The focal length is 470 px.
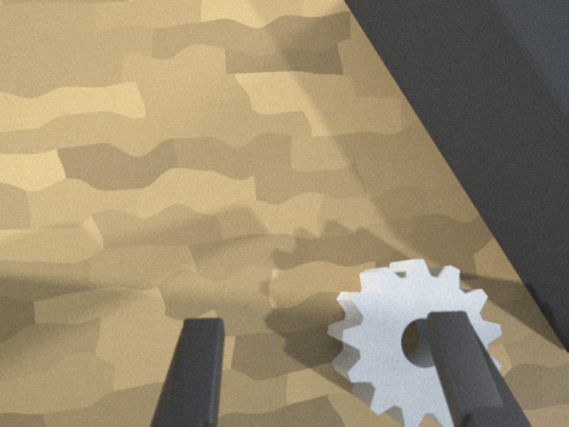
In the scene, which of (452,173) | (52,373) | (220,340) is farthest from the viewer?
(452,173)

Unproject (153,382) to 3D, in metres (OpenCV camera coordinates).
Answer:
(-0.037, 0.047, 0.132)

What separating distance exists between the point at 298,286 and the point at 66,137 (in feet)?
0.269

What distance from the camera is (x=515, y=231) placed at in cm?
13.8

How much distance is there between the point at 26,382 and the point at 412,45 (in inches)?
5.63

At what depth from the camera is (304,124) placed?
0.149m

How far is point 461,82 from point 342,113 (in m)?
0.039

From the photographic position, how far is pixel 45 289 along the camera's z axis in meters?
0.132

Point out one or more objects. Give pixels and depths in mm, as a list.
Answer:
- gear (384,329): 123 mm

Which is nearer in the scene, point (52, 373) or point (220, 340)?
point (220, 340)

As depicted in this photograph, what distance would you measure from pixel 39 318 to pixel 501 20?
0.455 ft

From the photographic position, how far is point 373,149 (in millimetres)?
150

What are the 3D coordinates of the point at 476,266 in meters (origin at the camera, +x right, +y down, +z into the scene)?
(0.060, 0.017, 0.148)

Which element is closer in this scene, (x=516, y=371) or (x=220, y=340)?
(x=220, y=340)

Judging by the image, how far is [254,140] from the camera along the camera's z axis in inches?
5.76

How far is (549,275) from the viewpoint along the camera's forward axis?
134mm

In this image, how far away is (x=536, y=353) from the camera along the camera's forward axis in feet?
0.480

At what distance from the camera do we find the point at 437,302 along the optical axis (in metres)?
0.126
